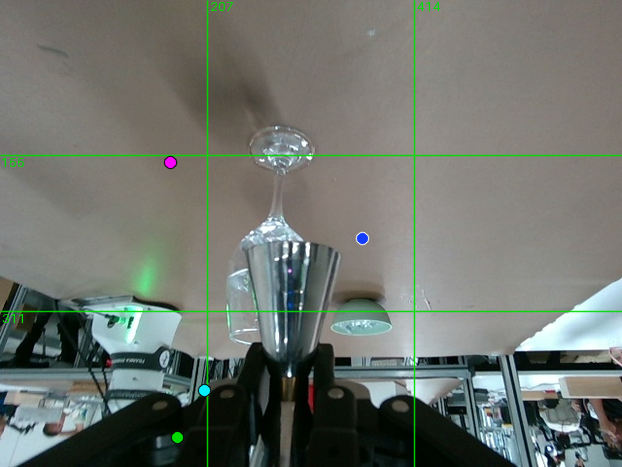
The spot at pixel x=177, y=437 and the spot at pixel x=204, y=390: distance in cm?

1.7 centimetres

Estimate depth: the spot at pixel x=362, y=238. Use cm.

58.1 centimetres

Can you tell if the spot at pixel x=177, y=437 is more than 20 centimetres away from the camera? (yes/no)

no

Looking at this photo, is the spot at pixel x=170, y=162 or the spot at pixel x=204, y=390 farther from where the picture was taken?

the spot at pixel x=170, y=162

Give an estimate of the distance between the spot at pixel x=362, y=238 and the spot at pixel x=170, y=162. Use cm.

29.7 centimetres

